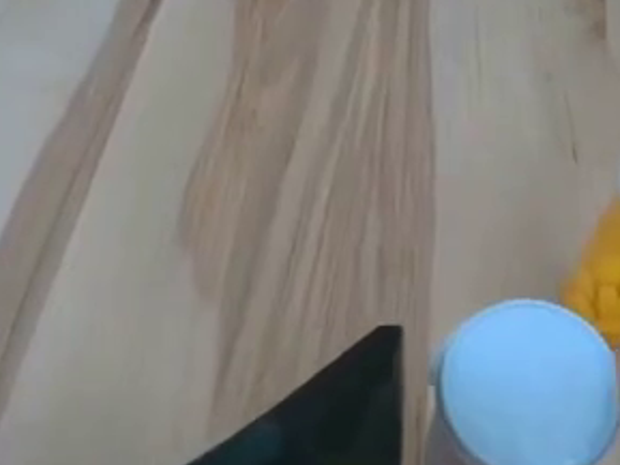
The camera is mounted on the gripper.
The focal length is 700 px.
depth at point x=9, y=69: 8 in
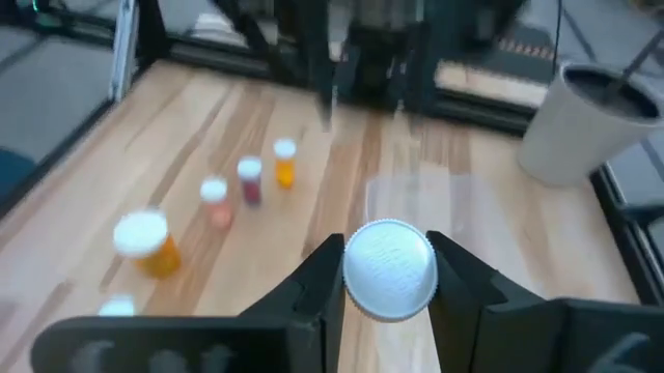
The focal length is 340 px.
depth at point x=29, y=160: 16 in
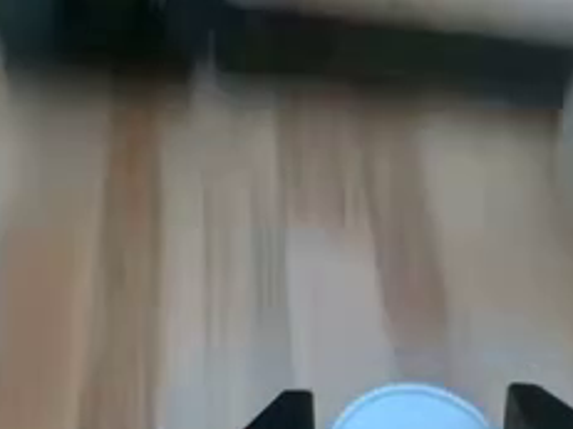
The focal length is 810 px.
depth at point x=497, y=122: 20 in
